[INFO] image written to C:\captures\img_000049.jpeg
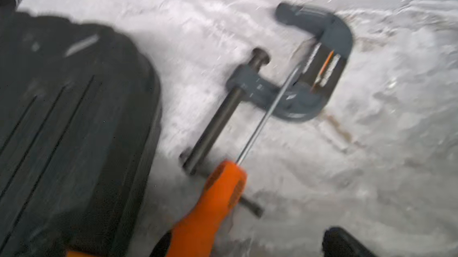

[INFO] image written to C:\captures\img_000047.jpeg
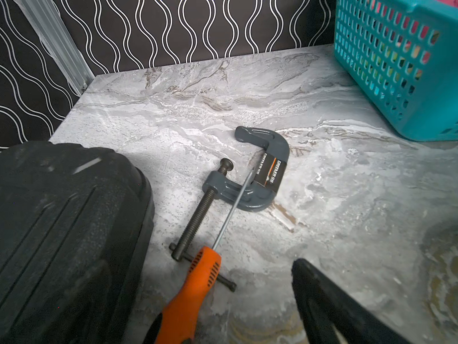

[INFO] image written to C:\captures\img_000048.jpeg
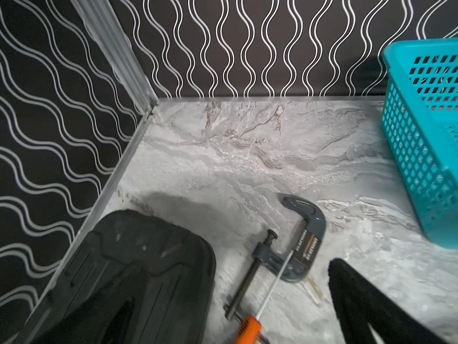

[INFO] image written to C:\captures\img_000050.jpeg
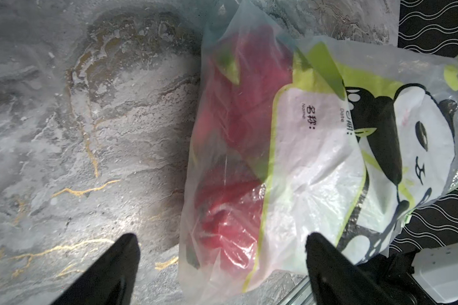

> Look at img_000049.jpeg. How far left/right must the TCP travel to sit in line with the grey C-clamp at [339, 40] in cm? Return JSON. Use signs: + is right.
{"right_cm": 10.4}
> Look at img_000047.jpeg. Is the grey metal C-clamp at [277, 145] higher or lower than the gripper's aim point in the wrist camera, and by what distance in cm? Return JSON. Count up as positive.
{"up_cm": 1.2}
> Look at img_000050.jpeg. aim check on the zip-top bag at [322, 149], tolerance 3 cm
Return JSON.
{"value": false}
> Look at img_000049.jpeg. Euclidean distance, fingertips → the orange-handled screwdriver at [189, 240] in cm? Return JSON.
{"value_cm": 3.9}
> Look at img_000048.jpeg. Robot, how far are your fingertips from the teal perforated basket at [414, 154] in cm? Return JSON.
{"value_cm": 24.7}
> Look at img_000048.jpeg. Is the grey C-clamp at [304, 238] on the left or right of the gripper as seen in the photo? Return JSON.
{"value": "right"}
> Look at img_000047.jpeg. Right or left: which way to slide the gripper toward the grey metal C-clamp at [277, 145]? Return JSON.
{"value": "right"}
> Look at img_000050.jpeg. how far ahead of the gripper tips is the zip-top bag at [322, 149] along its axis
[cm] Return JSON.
{"value_cm": 6.0}
